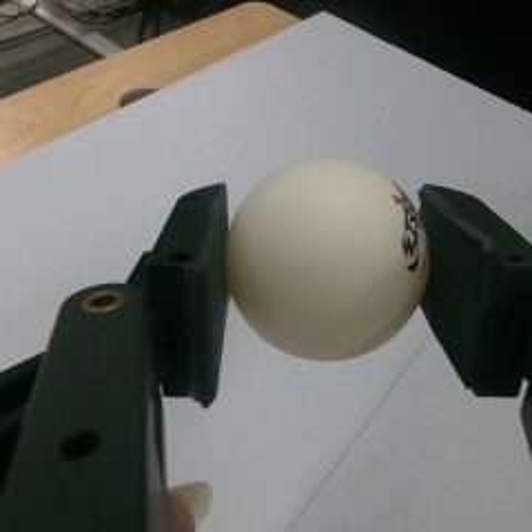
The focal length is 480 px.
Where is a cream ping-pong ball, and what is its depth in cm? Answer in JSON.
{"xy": [326, 267], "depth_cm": 9.0}
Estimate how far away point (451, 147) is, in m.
0.42
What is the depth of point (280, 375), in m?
0.26
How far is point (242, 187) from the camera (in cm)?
35.4
